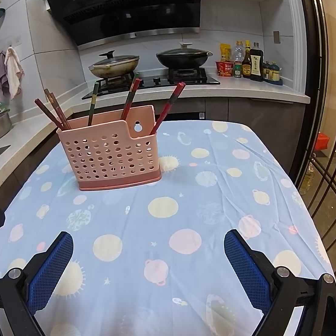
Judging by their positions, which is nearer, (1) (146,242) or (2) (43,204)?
(1) (146,242)

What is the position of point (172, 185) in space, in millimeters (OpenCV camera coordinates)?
(10, 34, 380)

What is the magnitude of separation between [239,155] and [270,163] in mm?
83

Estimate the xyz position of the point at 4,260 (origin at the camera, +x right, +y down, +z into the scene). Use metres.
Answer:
(-0.307, 0.172, 0.221)

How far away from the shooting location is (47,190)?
0.385 meters

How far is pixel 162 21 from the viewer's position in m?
0.986

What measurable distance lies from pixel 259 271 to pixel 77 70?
4.958ft

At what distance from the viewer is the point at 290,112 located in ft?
2.871

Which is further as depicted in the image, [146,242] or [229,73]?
[229,73]

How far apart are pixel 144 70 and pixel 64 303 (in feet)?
4.731

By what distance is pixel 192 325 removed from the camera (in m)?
0.165

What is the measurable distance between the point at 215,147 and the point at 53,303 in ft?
1.598

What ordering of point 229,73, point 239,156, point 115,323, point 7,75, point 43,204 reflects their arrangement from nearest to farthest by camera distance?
point 115,323, point 43,204, point 239,156, point 7,75, point 229,73

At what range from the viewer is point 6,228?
28.5cm

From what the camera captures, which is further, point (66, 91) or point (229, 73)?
point (229, 73)

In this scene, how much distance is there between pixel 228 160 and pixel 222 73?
3.201 ft

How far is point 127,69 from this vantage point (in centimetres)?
99.4

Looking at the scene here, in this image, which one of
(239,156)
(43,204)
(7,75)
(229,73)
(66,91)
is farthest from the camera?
(229,73)

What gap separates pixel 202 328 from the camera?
6.31 inches

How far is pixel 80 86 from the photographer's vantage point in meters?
1.195

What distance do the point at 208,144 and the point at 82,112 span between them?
70.1 centimetres

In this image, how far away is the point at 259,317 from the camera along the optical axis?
160mm

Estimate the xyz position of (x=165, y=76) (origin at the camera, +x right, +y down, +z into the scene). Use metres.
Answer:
(-0.006, -0.644, 1.211)
